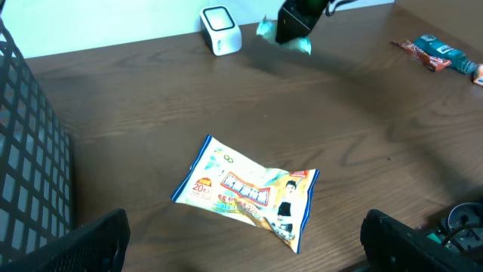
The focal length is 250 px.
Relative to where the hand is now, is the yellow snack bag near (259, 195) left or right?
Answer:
right
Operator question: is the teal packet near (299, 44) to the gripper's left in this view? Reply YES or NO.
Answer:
NO
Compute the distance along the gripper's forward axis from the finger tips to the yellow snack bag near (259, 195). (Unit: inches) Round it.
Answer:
10 in
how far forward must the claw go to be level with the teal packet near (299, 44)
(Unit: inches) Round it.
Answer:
17 in
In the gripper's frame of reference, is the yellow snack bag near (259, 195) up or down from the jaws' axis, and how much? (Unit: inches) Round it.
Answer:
8 in down
